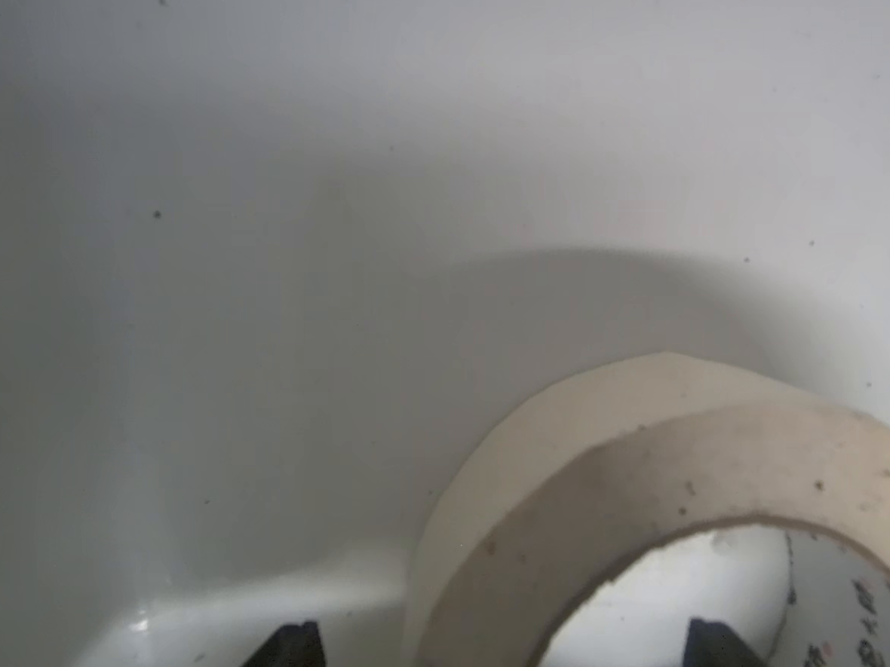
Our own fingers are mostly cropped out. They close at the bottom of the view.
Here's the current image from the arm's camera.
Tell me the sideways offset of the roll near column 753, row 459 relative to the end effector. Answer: Looks like 4.1cm to the right.
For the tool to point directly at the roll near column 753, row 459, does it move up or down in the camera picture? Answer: Looks like up.
